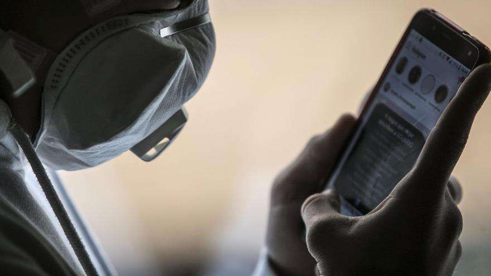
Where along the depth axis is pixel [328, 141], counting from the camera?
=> approximately 49 cm
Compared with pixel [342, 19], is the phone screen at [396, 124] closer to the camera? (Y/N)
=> Y
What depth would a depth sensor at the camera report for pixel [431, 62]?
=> approximately 41 cm
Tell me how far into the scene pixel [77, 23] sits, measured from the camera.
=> approximately 37 cm
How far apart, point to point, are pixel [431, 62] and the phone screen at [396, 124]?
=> approximately 4 cm
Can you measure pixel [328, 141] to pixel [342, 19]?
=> approximately 14 cm
